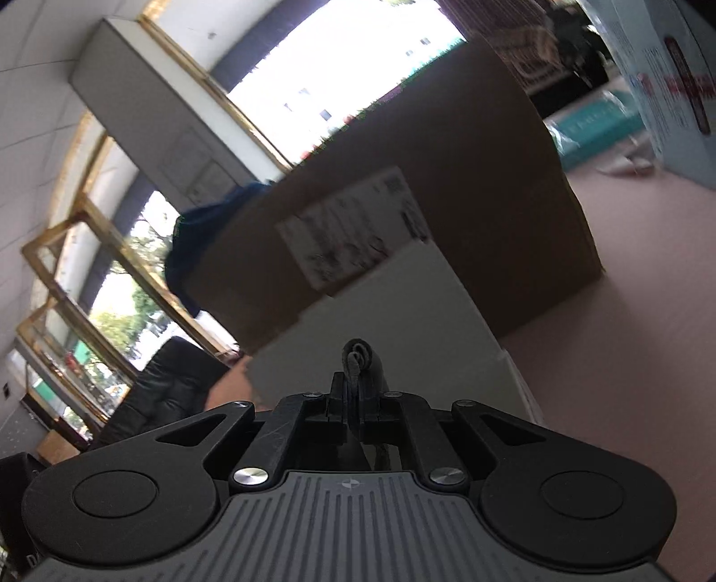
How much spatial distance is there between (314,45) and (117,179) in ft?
8.288

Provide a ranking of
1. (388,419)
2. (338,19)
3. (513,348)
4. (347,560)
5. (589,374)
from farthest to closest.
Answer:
(338,19)
(513,348)
(589,374)
(388,419)
(347,560)

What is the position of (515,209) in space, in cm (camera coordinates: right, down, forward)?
(15.6, -8.4, 27.7)

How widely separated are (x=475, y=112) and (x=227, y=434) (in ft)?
0.949

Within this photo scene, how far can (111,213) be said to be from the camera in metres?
3.099

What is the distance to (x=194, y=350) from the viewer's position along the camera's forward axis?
6.670 ft

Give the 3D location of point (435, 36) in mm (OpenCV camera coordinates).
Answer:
(905, -2744, 2601)

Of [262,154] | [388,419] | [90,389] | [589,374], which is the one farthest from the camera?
[90,389]

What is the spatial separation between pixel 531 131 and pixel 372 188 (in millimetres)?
157

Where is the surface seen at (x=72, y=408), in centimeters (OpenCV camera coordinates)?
(-330.2, 130.1, 280.2)

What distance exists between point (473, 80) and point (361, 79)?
135.23 inches

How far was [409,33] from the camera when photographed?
2601 mm

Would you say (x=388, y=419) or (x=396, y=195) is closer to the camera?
(x=388, y=419)

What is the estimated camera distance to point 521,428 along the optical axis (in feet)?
0.229

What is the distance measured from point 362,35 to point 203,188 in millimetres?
2531

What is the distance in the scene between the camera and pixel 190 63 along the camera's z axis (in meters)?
1.576

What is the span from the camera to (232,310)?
0.382 m

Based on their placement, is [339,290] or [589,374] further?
[339,290]

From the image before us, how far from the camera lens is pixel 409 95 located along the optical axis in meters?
0.241

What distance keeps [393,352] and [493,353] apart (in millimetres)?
77

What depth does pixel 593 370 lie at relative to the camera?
0.244 m

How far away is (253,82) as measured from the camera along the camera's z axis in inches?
114.61

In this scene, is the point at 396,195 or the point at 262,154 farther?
the point at 262,154
